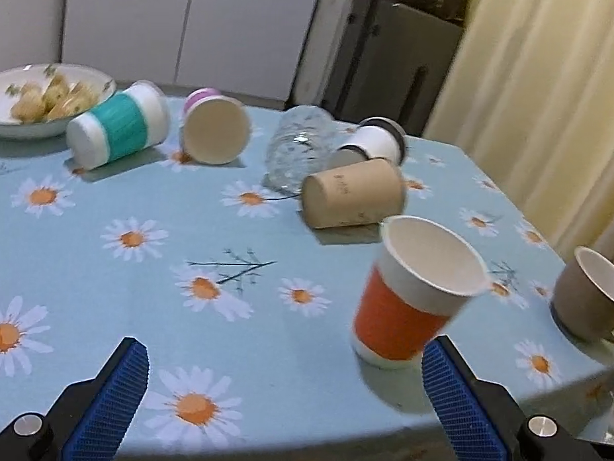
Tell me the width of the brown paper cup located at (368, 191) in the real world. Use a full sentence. To fit around the brown paper cup located at (368, 191), the fingers should spread 2.2 inches.
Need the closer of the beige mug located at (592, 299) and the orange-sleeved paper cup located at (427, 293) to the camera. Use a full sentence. When the beige mug located at (592, 299) and the orange-sleeved paper cup located at (427, 293) are compared by distance to the camera, the closer is the orange-sleeved paper cup.
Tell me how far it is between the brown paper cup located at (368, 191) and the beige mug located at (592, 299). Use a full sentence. Taking depth into account, the brown paper cup located at (368, 191) and the beige mug located at (592, 299) are 10.3 inches apart.
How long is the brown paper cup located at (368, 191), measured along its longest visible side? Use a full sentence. Based on the photo, the length of the brown paper cup located at (368, 191) is estimated at 4.1 inches.
